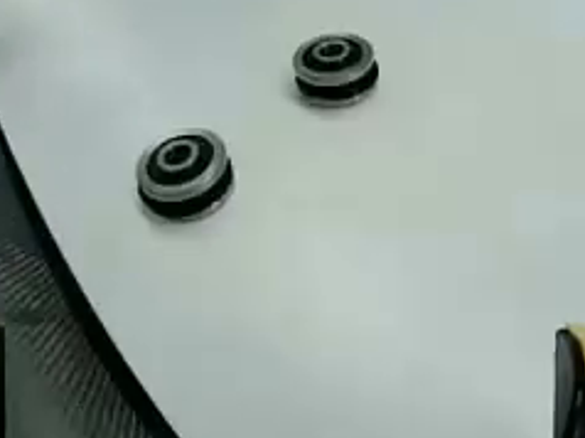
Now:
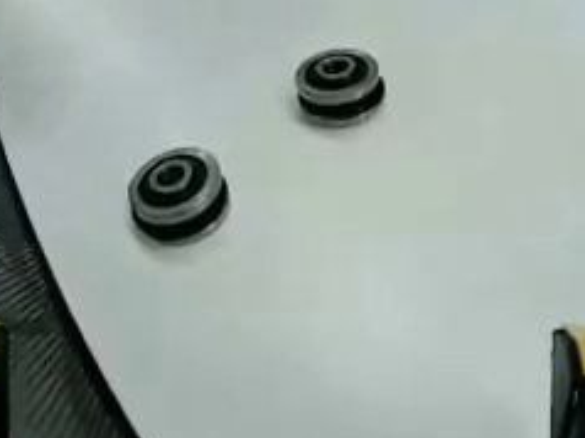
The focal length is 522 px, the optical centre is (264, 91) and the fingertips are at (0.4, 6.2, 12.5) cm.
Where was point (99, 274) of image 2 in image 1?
[109, 250]
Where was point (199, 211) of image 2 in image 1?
[205, 189]
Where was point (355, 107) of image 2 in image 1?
[350, 88]
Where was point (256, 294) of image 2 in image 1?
[263, 267]
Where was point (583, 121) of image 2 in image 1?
[569, 106]
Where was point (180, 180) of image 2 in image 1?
[187, 160]
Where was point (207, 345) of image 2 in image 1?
[218, 317]
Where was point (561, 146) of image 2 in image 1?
[548, 128]
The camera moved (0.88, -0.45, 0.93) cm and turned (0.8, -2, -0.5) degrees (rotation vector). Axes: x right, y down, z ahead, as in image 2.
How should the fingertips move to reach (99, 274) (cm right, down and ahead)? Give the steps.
Match in image 1: (109, 250)
Lens distortion: too large to triangulate
Depth ≈ 20.4 cm
Right of the camera ≈ -7.0 cm
Down from the camera ≈ 7.7 cm
Offset = (right, down, depth) − fingertips = (-7.0, 7.7, 20.4) − (0.4, 6.2, 12.5) = (-7.4, 1.5, 7.9) cm
Between the fingers? no
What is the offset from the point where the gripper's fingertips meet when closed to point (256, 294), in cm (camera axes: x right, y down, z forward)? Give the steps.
Match in image 1: (263, 267)
Lens distortion: small
Without the rotation = (263, 267) rotated by (-0.8, 2, 0.5) degrees = (280, 275)
Parallax in x = 280 − 256 = 24 px
Pixels from centre = 280 − 264 = 16 px
Depth = (focal length × move right − pixels from centre × move ahead) ÷ parallax = (522 × 0.88 − 16 × 0.93) ÷ 24 = (459.36 − 14.88) ÷ 24 = 444.48 ÷ 24 = 18.5 cm
Right of the camera ≈ -0.3 cm
Down from the camera ≈ 7.6 cm
Offset = (right, down, depth) − fingertips = (-0.3, 7.6, 18.5) − (0.4, 6.2, 12.5) = (-0.7, 1.4, 6.0) cm
Between the fingers? no
